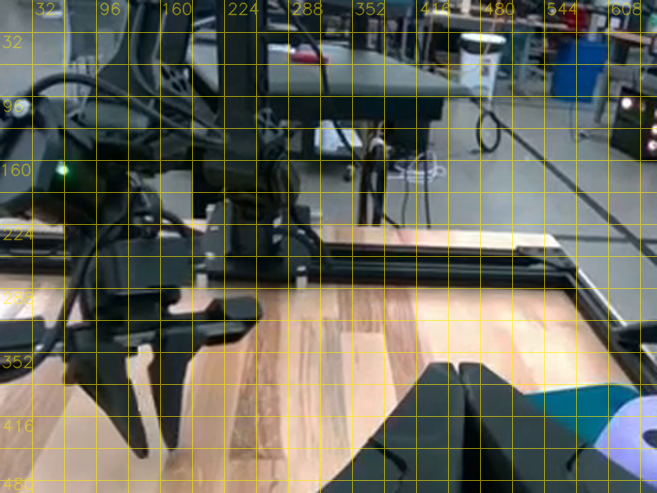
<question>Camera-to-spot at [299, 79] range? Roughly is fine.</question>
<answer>around 119 centimetres</answer>
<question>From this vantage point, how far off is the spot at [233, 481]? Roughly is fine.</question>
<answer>around 45 centimetres</answer>
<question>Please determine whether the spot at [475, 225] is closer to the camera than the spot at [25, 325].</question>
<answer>no</answer>
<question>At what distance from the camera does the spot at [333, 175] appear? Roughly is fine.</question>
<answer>around 359 centimetres</answer>
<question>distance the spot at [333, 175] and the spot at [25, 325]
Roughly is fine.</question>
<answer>around 321 centimetres</answer>
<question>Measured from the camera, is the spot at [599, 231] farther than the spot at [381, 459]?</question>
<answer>yes</answer>
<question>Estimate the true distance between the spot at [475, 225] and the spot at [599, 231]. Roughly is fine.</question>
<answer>around 66 centimetres</answer>
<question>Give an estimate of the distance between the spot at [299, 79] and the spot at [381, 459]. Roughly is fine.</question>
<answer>around 117 centimetres</answer>
